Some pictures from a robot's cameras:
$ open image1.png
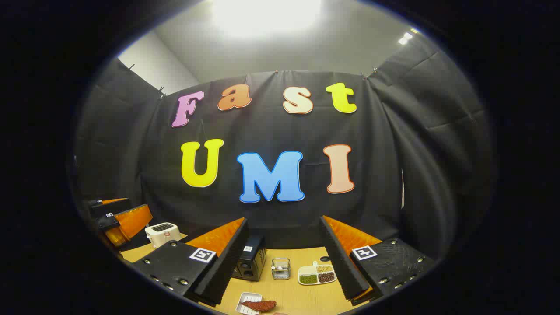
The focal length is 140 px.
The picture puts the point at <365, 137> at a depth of 743mm.
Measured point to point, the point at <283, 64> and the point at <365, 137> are 2077mm apart.
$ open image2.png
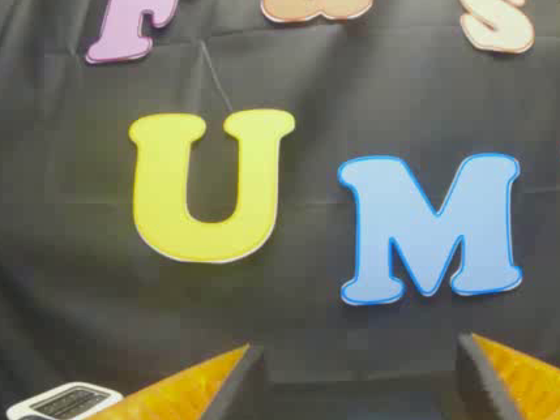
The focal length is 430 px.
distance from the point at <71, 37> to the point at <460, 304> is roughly 1179mm
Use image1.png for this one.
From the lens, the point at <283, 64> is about 1836mm away.
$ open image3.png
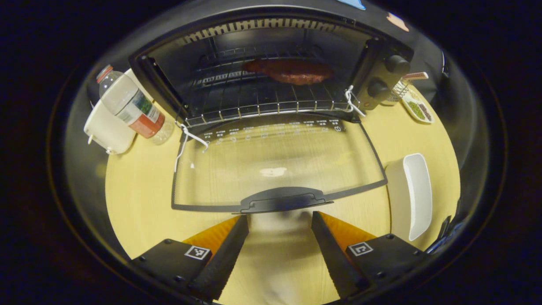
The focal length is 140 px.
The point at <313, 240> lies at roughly 138mm from the camera.
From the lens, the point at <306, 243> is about 138mm away.
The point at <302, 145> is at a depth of 198mm.
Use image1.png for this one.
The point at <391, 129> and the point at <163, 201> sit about 1605mm from each other.
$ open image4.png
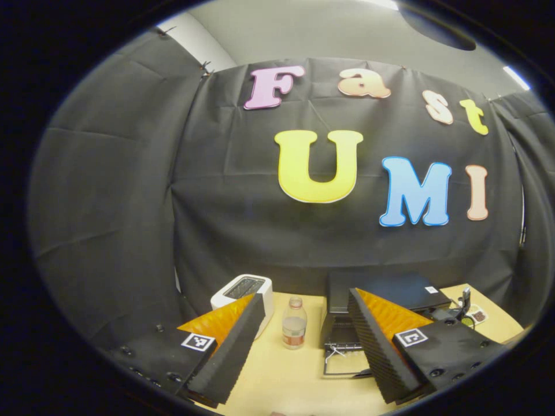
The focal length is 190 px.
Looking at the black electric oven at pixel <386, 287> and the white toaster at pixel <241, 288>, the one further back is the white toaster.
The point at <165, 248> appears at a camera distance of 750mm.
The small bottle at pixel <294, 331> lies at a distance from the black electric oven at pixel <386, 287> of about 307mm.
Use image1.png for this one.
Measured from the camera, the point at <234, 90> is 829mm away.
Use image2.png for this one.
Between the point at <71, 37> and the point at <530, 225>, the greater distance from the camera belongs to the point at <71, 37>.
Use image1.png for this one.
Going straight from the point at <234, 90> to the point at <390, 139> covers 1110mm.
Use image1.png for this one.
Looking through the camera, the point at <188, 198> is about 682mm away.
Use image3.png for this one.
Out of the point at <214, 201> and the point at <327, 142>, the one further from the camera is the point at <327, 142>.
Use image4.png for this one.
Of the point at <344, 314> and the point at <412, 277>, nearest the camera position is the point at <344, 314>.
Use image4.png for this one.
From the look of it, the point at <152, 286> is 642mm from the camera.
